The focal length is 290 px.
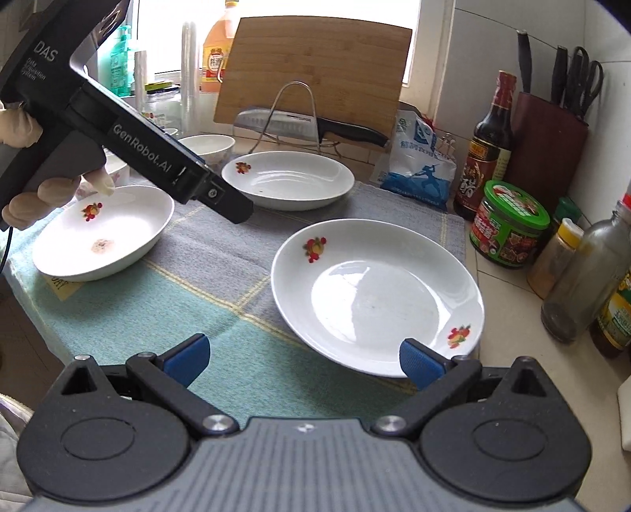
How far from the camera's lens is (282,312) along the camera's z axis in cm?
18.3

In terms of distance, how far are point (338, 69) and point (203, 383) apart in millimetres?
518

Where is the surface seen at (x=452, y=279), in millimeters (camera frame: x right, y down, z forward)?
(137, 9, 250)

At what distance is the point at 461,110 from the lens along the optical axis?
41.4cm

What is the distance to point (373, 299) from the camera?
9.92 inches

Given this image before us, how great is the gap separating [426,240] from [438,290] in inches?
2.10

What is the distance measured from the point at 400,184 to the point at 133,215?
387 millimetres

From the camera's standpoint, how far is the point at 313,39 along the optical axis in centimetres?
42.3

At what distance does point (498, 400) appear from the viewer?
0.183 feet

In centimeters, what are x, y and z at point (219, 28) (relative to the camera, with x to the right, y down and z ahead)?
(-20.4, -57.7, 49.9)

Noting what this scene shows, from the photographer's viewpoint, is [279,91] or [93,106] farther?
[279,91]

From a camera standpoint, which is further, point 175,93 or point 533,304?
point 175,93

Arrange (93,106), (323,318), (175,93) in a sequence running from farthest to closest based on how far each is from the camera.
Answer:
(175,93) > (323,318) > (93,106)

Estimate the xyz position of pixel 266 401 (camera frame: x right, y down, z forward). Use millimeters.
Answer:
(-25, 86, 178)

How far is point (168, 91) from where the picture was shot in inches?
21.77

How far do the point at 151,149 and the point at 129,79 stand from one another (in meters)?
0.996

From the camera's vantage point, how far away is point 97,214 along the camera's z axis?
317mm

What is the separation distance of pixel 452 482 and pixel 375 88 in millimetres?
534

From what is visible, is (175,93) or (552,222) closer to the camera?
(552,222)

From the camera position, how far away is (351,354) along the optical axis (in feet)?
0.662

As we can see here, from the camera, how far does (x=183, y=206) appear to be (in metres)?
0.361

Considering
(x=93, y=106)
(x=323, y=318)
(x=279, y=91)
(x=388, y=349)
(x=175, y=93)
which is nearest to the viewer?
(x=93, y=106)

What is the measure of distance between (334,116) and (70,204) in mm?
474
